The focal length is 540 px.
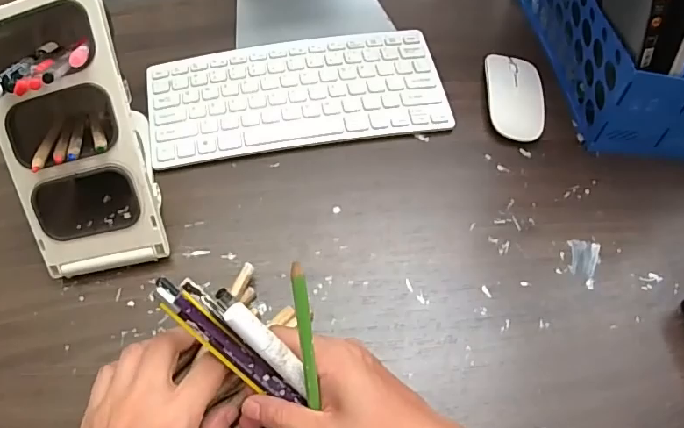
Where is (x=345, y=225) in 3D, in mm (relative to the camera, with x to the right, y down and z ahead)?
(3, 9, 456)

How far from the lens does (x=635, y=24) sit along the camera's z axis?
0.399 meters

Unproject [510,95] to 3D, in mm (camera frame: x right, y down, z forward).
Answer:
(169, -120, 510)

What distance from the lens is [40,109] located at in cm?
39.6

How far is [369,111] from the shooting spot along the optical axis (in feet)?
1.649

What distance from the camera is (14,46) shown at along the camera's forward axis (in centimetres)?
38.1

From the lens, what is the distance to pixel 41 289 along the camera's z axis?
416 millimetres

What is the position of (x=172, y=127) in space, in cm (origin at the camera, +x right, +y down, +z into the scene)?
(-15.5, -8.4, 48.3)

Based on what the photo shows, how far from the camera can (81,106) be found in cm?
44.1

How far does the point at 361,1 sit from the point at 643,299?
0.445 meters

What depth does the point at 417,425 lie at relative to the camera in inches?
11.73

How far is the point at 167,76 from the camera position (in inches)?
19.94

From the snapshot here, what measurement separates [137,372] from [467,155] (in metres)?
0.347

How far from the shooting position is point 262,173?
477 mm
